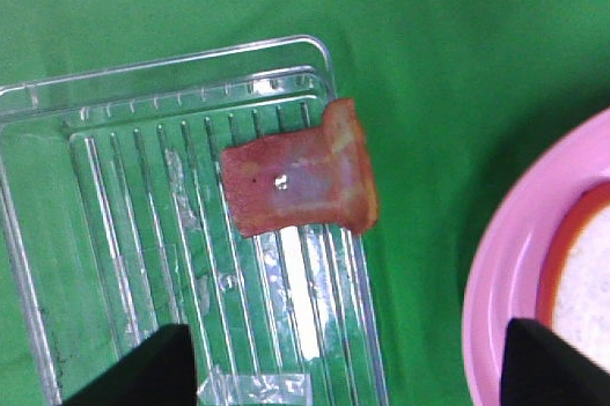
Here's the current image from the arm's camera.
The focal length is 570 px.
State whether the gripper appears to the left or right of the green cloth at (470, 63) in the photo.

left

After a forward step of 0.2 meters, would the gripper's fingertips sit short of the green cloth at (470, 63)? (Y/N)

N.

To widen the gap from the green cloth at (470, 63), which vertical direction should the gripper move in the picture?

down

